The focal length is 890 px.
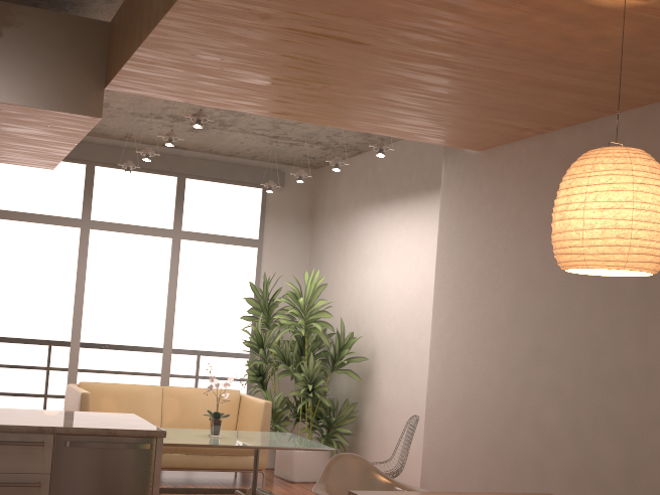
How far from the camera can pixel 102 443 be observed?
4.33 meters

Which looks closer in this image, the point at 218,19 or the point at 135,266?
the point at 218,19

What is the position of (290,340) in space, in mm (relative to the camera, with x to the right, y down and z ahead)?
(-392, 926, 8795)

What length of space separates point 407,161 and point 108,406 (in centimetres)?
367

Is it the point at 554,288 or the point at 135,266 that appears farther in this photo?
the point at 135,266

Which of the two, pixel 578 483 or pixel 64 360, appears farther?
pixel 64 360

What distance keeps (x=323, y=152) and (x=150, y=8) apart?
17.9 feet

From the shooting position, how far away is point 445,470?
616 cm

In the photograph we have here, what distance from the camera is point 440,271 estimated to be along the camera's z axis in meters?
6.52

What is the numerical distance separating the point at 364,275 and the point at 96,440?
5.12m

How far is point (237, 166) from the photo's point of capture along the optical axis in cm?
1013

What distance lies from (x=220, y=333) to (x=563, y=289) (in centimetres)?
539

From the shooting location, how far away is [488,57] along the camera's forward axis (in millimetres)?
4242

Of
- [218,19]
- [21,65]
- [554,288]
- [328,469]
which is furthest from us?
[554,288]

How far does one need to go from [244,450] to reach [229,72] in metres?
4.37

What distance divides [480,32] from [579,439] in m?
2.39

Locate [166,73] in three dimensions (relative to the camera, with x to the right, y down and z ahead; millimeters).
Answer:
(-881, -937, 4791)

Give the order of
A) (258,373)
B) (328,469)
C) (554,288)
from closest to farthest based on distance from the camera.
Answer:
1. (328,469)
2. (554,288)
3. (258,373)

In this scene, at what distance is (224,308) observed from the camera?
10006 mm

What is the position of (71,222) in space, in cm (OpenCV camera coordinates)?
(-276, -27, 933)

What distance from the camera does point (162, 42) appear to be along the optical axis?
168 inches

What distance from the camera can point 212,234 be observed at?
9989 mm

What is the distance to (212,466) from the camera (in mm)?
7927
